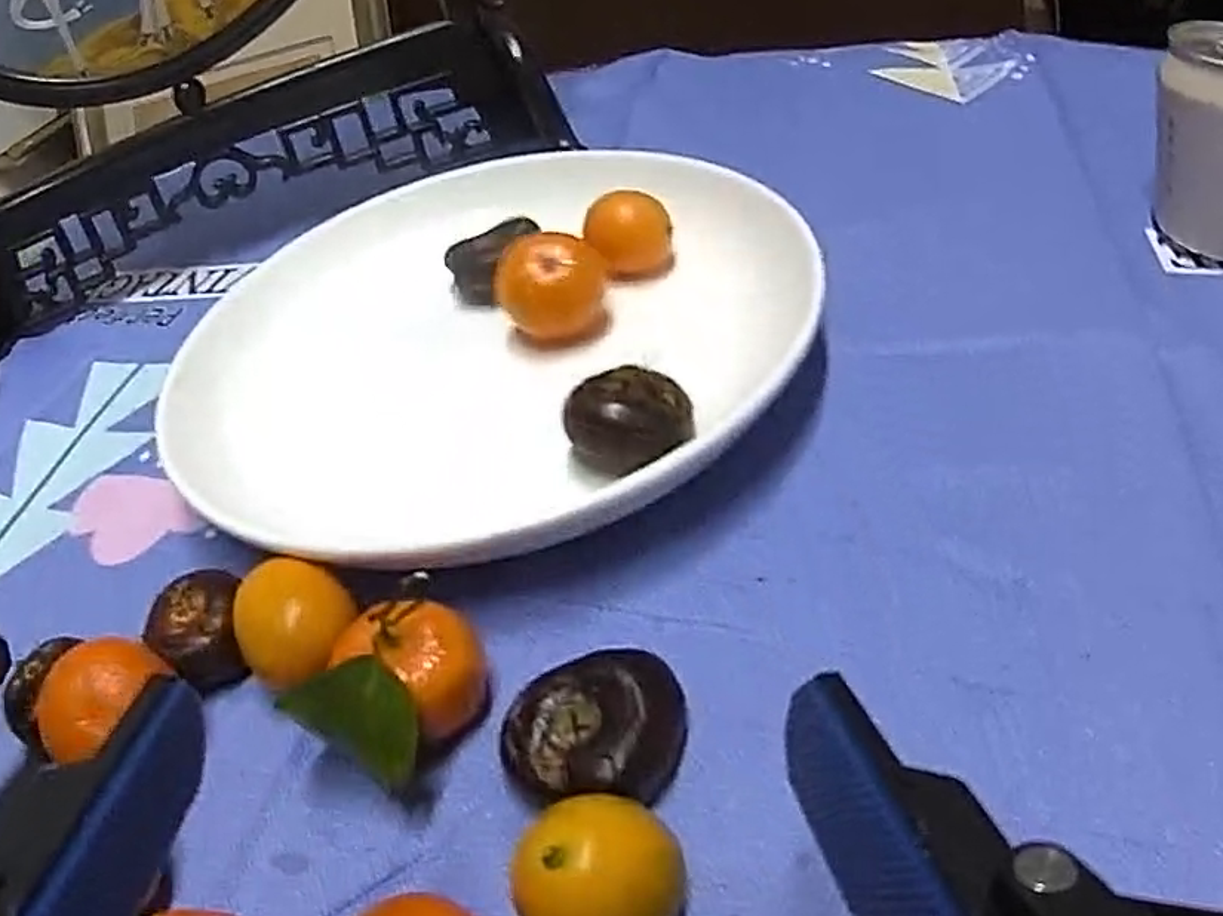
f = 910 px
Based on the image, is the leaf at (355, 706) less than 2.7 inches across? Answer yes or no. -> Yes.
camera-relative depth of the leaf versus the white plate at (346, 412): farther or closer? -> closer
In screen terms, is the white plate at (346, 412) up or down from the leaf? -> up
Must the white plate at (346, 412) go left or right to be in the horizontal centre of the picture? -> right
